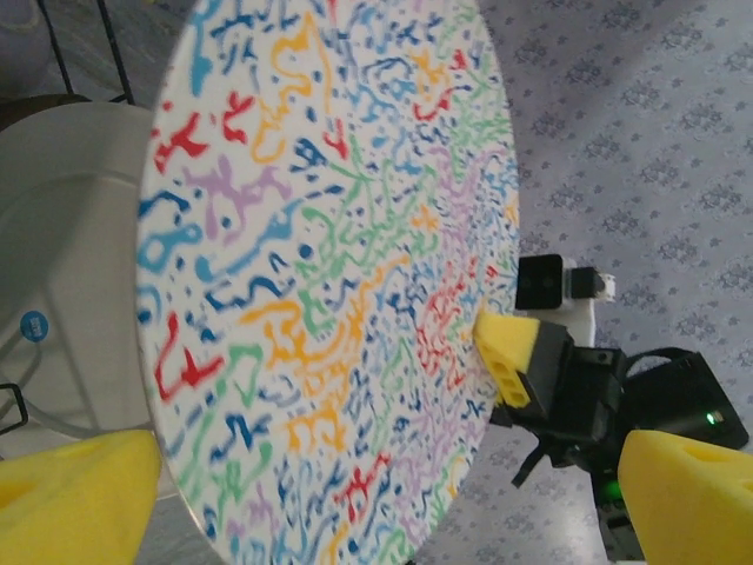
Hit the white plate at (71, 236) from its right side, as seen in the image: would it move toward the picture's middle? Answer: no
To tow the white plate at (71, 236) toward the nearer side edge of the picture, do you pull it left? Answer: yes
